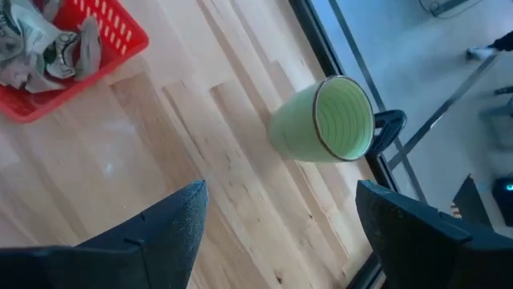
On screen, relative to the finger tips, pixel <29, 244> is lower.
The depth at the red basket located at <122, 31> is 22.8 cm.
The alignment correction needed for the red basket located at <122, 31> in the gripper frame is 13.3 cm to the left and 7.0 cm up.
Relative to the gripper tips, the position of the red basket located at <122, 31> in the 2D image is higher.
